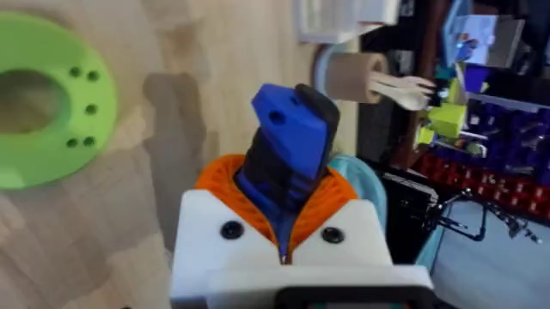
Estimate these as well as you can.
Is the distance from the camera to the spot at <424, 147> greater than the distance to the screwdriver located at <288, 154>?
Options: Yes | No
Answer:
Yes
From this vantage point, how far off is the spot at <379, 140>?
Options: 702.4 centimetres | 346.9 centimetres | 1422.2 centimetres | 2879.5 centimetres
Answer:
346.9 centimetres
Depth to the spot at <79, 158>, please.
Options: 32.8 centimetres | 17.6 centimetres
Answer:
17.6 centimetres
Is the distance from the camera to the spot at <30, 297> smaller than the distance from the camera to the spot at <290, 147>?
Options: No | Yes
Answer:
No
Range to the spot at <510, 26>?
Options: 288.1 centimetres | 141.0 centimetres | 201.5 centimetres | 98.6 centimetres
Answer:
141.0 centimetres
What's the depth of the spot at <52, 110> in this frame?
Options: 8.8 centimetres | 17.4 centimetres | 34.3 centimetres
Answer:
17.4 centimetres
